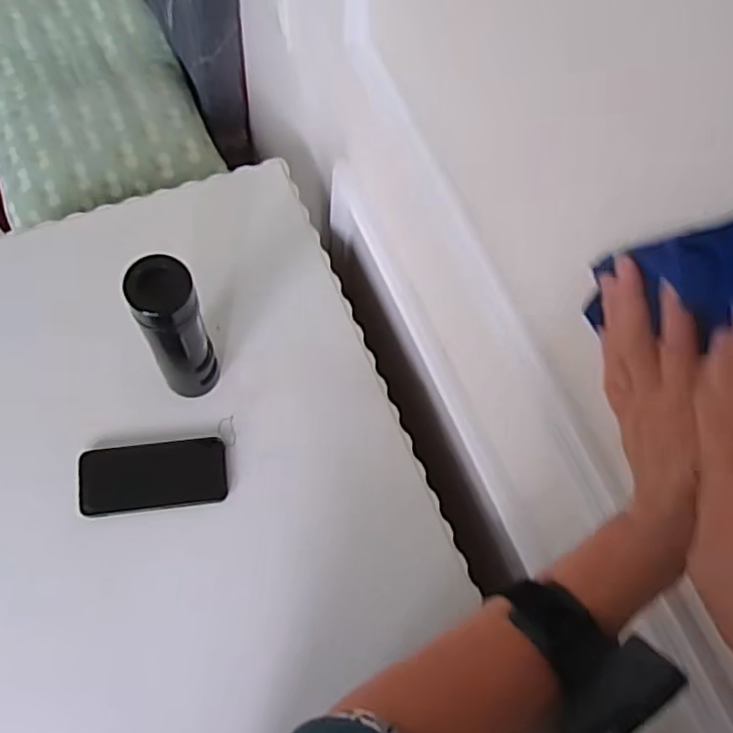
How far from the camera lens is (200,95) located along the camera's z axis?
1.27 metres

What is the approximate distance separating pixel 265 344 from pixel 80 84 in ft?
2.57

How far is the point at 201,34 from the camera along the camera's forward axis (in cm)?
116.5

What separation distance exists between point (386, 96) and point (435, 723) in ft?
1.83

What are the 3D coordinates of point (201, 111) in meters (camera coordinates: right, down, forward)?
(-0.310, -0.472, 1.274)

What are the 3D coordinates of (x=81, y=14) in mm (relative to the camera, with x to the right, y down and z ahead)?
(-557, -677, 1334)

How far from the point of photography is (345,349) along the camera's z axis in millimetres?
841

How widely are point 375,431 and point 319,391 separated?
8.7cm

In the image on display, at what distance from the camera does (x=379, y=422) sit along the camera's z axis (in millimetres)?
814

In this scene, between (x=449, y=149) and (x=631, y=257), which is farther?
(x=449, y=149)

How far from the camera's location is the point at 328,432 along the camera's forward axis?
81.4 centimetres

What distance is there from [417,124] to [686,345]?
14.43 inches

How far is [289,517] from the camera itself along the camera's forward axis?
0.78m

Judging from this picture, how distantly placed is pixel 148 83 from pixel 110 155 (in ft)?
0.59

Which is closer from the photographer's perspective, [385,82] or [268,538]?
[385,82]

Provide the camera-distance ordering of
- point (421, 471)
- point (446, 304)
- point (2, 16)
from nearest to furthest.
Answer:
point (446, 304) < point (421, 471) < point (2, 16)

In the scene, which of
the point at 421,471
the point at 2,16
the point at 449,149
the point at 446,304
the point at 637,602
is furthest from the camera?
the point at 2,16

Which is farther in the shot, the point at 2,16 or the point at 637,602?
the point at 2,16

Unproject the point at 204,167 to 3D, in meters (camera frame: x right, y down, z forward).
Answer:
(-0.291, -0.351, 1.210)

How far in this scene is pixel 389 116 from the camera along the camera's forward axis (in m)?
0.68

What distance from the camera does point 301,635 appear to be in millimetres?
725

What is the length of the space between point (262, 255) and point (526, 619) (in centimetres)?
62.2

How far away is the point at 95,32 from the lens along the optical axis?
1.33 metres
